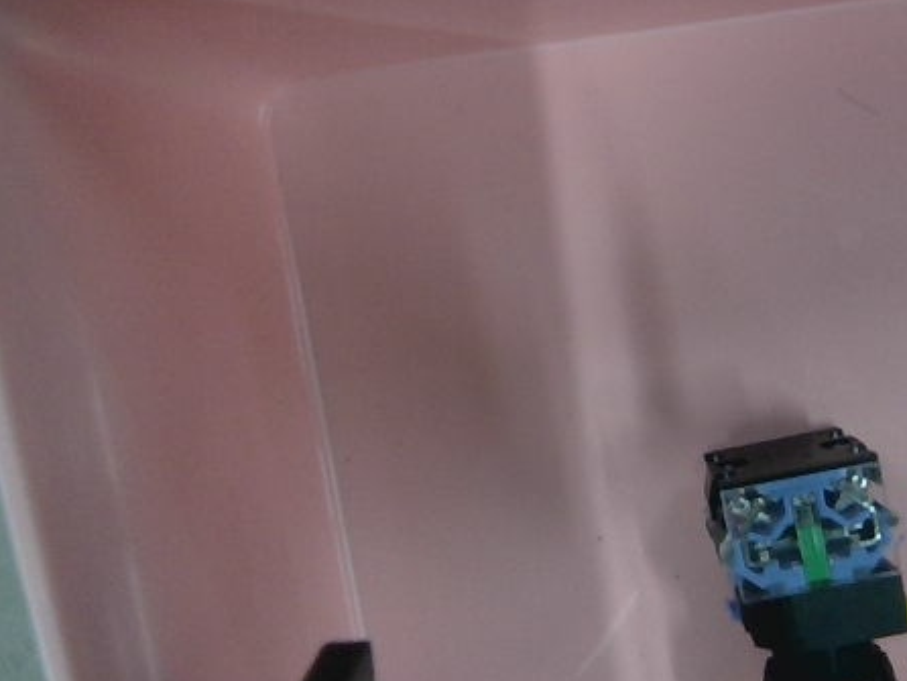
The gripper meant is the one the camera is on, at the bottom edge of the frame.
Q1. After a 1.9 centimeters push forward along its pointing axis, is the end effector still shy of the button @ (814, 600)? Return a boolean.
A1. true

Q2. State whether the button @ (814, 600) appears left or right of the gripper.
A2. right

